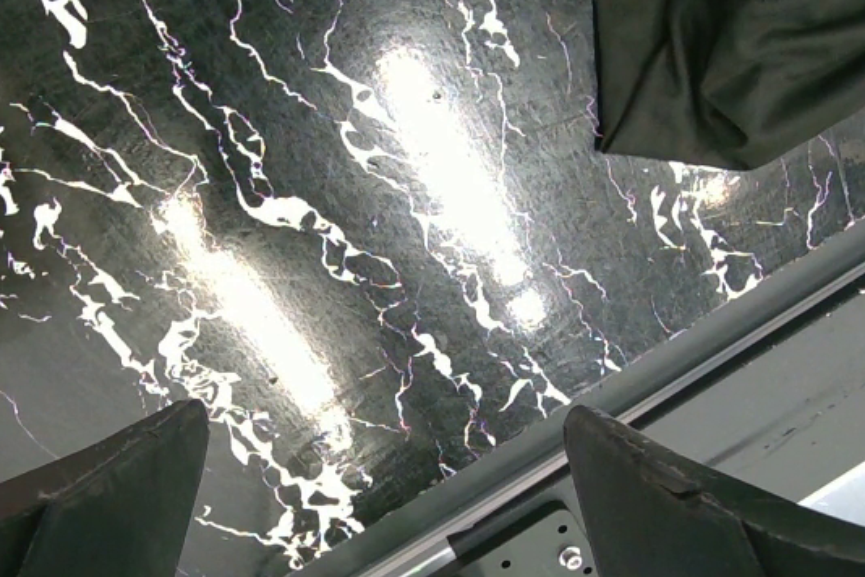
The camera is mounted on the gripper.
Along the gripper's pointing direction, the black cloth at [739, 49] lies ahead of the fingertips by 185 millimetres.
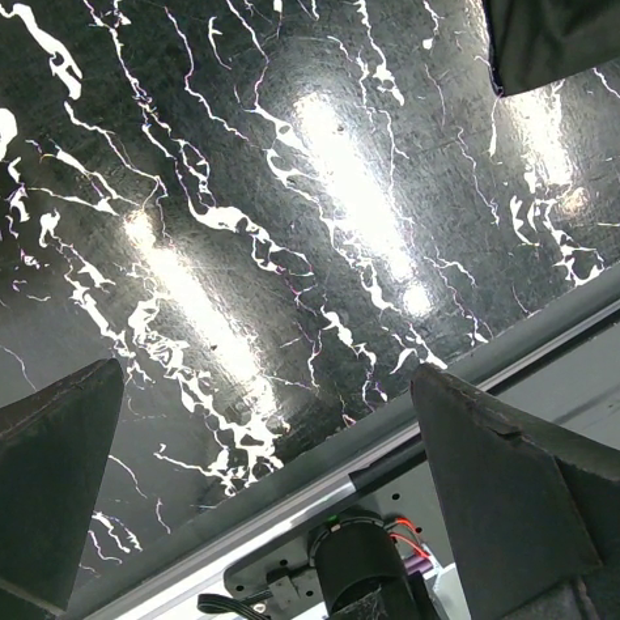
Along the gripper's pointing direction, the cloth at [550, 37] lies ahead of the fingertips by 234 millimetres.
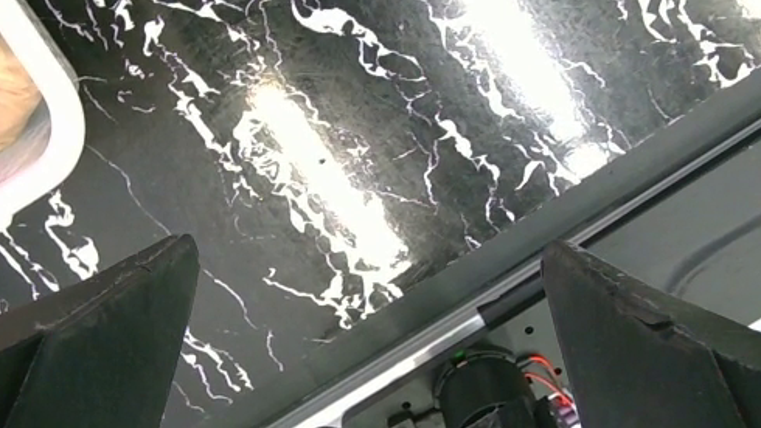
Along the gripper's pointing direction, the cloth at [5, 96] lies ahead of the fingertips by 144 millimetres.
